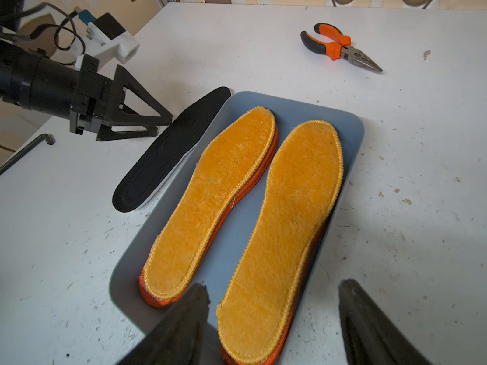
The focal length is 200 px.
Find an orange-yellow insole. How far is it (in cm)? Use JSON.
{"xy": [304, 178], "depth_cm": 21.8}
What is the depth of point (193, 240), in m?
0.219
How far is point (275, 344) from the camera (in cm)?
16.7
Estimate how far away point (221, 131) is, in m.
0.286
